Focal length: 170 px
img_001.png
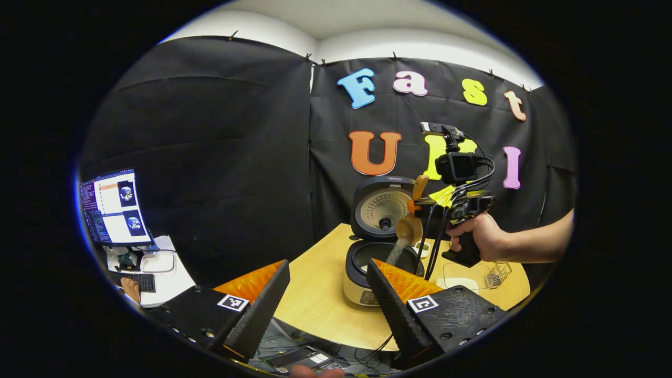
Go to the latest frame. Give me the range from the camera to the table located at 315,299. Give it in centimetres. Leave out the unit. 38.9
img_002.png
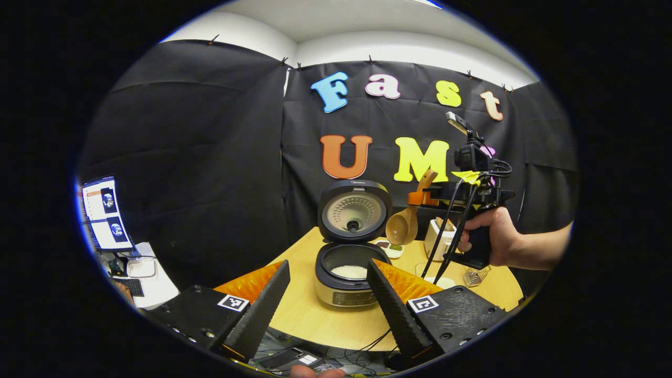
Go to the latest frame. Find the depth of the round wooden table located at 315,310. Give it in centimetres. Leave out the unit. 35.9
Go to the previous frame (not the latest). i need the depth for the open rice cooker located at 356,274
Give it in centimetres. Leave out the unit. 37.8
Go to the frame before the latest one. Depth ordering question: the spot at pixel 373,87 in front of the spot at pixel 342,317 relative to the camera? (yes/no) No.
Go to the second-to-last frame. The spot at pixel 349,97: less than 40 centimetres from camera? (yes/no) No.
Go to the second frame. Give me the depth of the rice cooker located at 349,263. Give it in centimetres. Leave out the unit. 55.0
